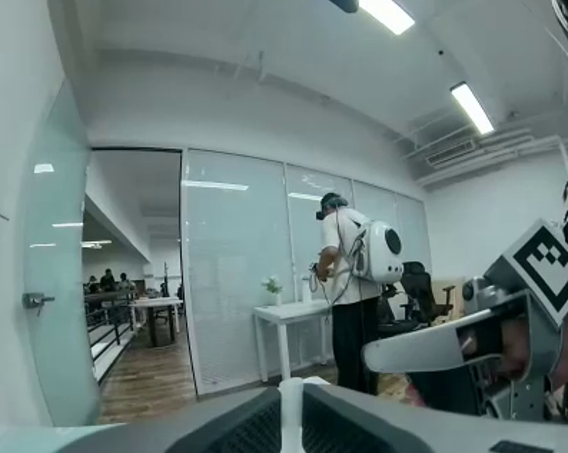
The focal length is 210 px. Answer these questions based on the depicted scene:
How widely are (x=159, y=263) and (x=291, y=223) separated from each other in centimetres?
282.8

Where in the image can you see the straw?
(292, 436)

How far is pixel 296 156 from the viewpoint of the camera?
2.54 meters

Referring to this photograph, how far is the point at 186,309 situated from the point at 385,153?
12.295ft

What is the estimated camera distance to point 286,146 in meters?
2.51

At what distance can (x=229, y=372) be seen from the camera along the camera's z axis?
1.57 metres

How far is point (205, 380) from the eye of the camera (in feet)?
4.77

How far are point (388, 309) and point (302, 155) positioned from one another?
6.791 feet

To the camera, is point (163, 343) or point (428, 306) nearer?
point (428, 306)

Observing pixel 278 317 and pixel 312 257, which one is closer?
pixel 278 317

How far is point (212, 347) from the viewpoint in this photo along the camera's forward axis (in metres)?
1.57

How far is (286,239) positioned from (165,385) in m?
1.88

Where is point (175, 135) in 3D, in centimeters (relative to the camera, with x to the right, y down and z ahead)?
(-99.7, -88.7, 191.5)

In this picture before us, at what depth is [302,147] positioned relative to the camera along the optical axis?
2.61 metres

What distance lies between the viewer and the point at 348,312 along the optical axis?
126.6 centimetres

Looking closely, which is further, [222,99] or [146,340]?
[146,340]

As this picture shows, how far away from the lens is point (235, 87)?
7.715ft

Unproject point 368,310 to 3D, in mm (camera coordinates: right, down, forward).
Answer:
(570, 547, 1304)
